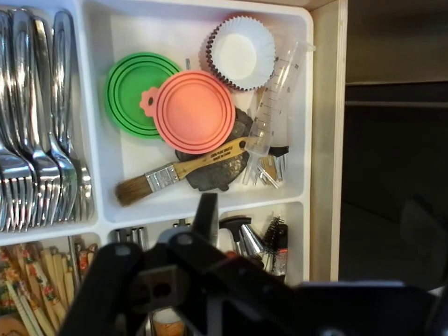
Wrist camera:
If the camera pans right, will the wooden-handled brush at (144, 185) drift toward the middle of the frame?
no
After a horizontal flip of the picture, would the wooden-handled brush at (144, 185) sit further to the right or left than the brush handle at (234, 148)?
right
